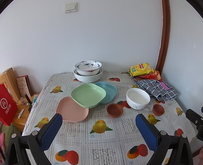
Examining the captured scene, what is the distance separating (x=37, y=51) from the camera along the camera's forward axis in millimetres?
548

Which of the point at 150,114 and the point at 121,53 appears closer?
the point at 150,114

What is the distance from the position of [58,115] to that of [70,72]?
0.635m

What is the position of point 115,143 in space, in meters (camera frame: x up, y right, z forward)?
(-0.212, 0.052, 0.252)

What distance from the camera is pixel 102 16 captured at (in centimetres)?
50.6

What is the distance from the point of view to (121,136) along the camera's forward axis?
273 millimetres

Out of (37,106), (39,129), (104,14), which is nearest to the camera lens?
(39,129)

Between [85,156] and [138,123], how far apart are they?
23.5 cm

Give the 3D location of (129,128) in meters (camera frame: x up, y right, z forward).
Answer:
(-0.182, 0.115, 0.304)

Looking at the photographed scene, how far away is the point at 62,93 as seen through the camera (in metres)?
0.460

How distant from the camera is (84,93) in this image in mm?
423

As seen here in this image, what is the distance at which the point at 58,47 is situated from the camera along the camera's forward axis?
0.576 meters

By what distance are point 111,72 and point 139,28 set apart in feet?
1.489

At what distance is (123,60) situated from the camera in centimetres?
69.8

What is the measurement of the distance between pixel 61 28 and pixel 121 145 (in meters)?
0.768

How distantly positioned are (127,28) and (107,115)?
63.0cm

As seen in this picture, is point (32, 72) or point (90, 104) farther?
point (32, 72)

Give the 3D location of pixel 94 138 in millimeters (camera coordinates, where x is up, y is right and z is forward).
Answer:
(-200, -26, 263)

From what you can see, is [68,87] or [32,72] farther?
[32,72]

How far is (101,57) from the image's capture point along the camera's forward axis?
26.18 inches

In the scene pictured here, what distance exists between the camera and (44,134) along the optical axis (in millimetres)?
59

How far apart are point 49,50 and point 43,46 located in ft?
0.239

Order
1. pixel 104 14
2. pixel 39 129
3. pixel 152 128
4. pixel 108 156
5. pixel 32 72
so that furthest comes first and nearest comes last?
pixel 32 72
pixel 104 14
pixel 39 129
pixel 108 156
pixel 152 128
